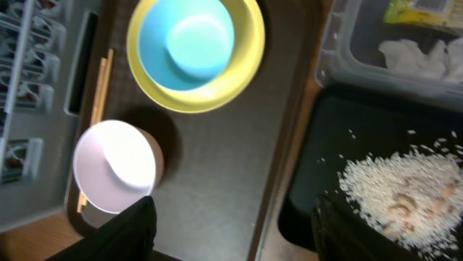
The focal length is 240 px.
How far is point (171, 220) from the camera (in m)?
0.337
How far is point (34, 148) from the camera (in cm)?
30.5
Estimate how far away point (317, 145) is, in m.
0.295
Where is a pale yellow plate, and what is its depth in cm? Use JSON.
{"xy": [197, 101], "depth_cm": 31.8}
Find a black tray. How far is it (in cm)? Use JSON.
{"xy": [224, 147], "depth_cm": 31.9}
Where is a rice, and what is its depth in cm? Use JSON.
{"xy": [399, 185], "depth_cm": 27.1}
